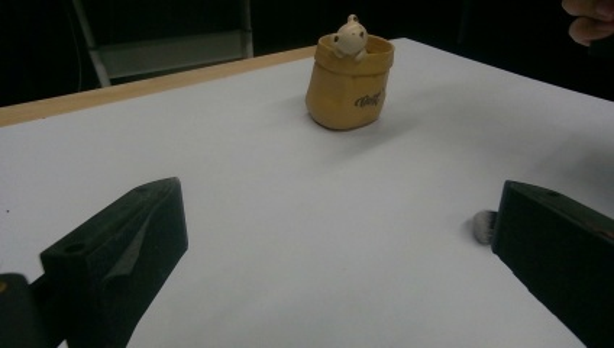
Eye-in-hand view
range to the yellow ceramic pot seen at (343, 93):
0.297 m
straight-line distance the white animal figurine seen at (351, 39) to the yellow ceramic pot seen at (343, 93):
0.050 m
